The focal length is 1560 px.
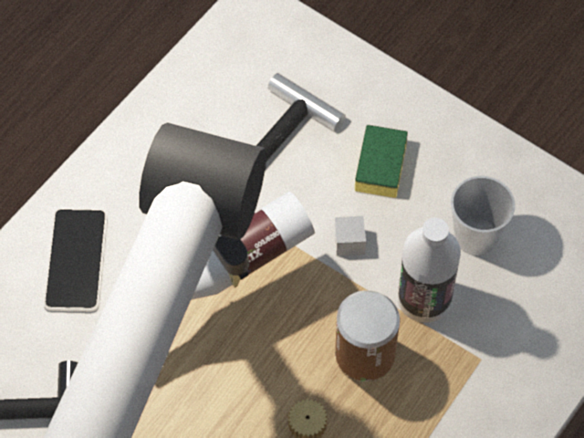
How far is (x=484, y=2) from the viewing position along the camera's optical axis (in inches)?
120.25

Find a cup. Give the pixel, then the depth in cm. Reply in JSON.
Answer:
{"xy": [481, 213], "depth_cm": 199.4}

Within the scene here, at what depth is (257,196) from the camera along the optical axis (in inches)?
63.94

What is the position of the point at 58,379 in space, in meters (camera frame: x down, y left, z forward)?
(0.193, 0.281, 1.884)

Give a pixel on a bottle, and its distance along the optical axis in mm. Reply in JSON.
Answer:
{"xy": [428, 272], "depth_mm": 1822}

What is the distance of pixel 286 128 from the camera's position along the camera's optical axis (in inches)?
80.55

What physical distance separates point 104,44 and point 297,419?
4.406ft

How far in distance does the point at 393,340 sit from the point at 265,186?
1.038 feet

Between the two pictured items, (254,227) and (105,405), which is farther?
(254,227)

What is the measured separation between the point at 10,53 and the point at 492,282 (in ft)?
4.484

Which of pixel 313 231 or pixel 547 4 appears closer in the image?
pixel 313 231

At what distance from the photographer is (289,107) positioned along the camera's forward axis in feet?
6.777

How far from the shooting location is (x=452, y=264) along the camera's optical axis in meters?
1.825

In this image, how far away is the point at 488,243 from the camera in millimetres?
1942

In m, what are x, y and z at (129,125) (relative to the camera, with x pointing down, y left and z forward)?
(-0.124, 0.217, 2.077)

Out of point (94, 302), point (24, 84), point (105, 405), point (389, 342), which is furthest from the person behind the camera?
point (24, 84)

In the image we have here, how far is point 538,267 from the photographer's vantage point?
1.974m

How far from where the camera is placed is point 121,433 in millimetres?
1416

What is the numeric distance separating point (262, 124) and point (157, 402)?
414mm
